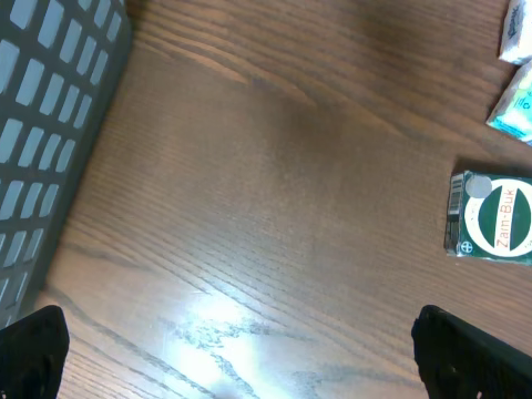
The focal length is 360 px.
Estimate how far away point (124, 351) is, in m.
0.31
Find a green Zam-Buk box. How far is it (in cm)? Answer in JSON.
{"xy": [501, 205], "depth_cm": 25.6}
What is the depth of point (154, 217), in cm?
31.5
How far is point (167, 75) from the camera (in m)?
0.32
